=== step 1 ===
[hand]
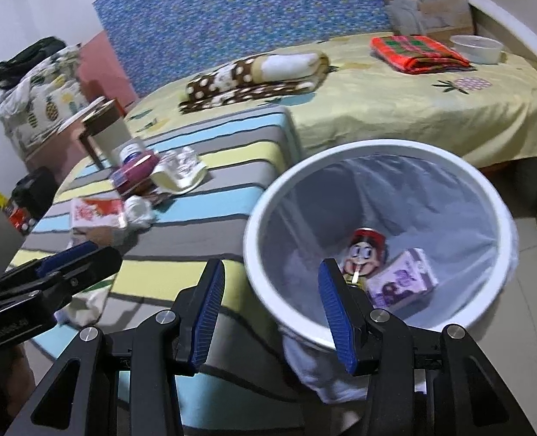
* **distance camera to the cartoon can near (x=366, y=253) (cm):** 32.0
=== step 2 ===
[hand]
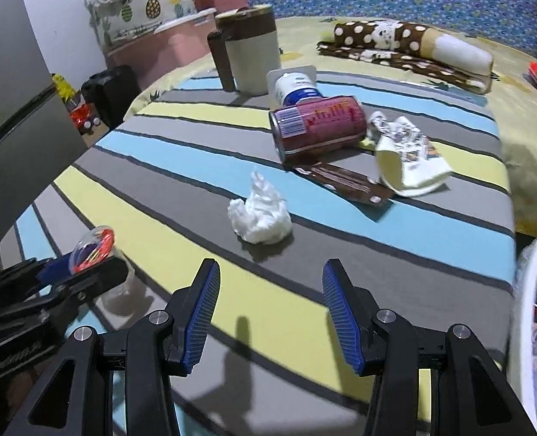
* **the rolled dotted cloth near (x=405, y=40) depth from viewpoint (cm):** 50.3
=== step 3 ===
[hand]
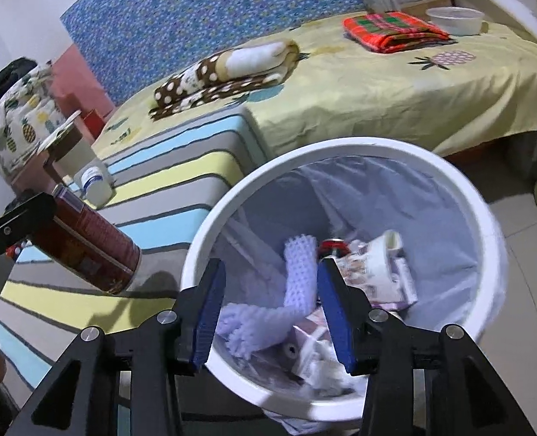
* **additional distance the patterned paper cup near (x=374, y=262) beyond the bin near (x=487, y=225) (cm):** 9.3
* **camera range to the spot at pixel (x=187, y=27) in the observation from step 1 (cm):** 118.8
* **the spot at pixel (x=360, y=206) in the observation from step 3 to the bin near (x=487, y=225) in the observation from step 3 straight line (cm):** 15.7
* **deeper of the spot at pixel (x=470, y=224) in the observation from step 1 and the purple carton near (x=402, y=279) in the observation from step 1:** purple carton near (x=402, y=279) in the observation from step 1
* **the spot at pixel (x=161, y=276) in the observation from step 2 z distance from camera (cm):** 19.2
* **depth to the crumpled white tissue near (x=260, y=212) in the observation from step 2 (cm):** 17.2
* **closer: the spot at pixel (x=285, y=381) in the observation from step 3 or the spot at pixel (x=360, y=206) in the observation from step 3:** spot at pixel (x=285, y=381) in the observation from step 3
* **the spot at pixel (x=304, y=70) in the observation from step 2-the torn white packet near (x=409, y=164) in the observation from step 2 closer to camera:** torn white packet near (x=409, y=164) in the observation from step 2
